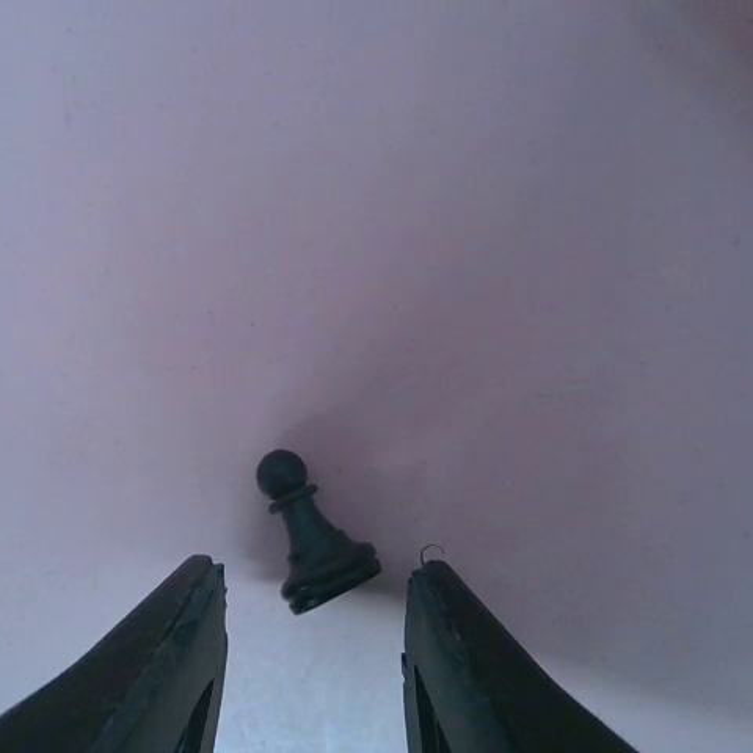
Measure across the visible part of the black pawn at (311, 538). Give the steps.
Actual span ≈ 2.5 cm
Endpoints: (269, 453), (339, 595)
Apparent span = √((339 − 269)² + (595 − 453)²) = 158 px
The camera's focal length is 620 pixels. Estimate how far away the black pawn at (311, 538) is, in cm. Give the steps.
Depth = focal length × actual span ÷ apparent span = 620 × 2.5 ÷ 158 = 9.8 cm
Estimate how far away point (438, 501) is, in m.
0.097
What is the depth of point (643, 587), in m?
0.091
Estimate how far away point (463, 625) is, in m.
0.068
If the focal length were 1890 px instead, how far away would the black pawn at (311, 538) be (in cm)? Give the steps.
Depth = focal length × actual span ÷ apparent span = 1890 × 2.5 ÷ 158 = 29.9 cm
